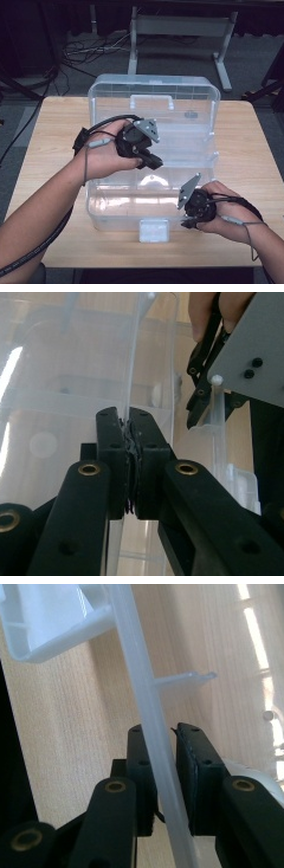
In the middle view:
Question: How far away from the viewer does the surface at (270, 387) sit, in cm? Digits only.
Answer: 14.8

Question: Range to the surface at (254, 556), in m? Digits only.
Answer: 0.052

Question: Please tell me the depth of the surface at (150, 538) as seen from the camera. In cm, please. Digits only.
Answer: 27.1

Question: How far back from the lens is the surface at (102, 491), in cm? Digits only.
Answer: 6.8

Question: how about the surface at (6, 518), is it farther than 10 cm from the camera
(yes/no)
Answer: no

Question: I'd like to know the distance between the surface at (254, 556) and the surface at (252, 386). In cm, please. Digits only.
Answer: 11.4

